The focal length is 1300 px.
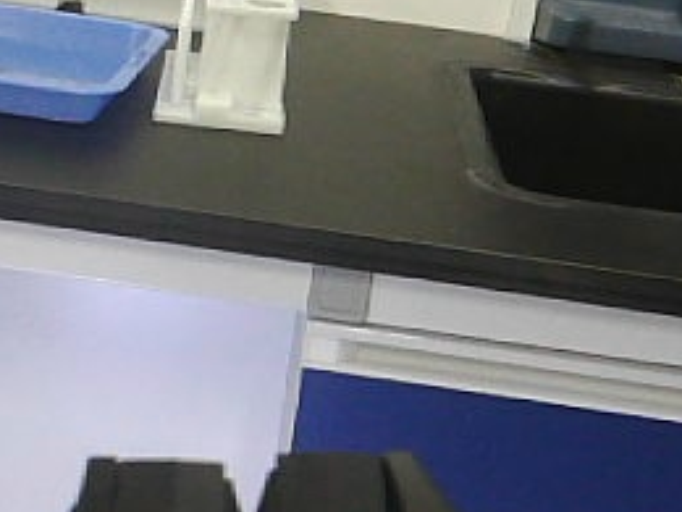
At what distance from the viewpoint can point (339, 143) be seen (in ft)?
3.22

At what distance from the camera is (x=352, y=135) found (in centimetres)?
100.3

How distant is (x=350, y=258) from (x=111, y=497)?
70.2 centimetres

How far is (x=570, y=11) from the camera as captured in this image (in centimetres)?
140.9

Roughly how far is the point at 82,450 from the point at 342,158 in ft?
1.69

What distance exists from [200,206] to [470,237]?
0.17 metres

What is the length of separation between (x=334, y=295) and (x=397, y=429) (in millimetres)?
104

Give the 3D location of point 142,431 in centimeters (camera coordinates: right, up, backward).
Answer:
(-19.8, -17.5, -127.8)

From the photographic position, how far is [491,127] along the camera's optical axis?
1.32 meters

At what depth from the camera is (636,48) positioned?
1.40 m

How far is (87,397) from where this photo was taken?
1.26m

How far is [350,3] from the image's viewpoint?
149.9 centimetres

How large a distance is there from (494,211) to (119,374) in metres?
0.52

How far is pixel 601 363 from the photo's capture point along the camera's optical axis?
33.24 inches

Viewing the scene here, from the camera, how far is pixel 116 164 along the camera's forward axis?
2.805ft

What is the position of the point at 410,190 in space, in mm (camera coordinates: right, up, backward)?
(47, 45, -897)

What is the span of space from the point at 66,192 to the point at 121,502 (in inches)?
27.94

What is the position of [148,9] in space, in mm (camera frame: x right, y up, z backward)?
(-196, 250, -1287)
